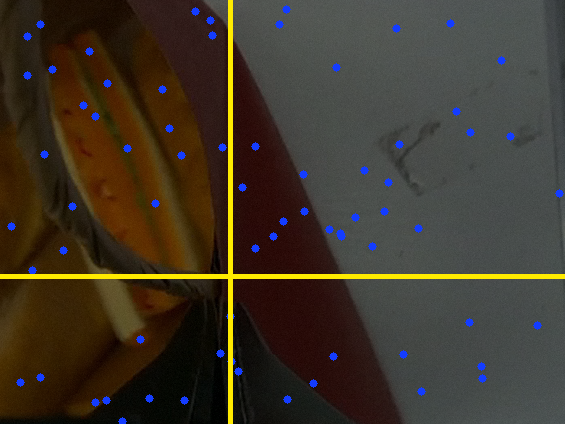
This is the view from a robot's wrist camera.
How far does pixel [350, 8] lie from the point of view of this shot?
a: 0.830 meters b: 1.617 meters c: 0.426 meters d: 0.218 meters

c

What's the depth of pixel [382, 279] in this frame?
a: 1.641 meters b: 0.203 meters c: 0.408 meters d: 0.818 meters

c

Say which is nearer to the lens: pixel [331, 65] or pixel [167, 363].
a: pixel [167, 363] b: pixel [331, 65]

a

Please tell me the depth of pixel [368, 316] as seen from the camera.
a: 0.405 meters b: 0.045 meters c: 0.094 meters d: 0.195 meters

a

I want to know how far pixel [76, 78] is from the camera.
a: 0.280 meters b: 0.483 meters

a

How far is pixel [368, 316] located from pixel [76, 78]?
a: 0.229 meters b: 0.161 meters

a

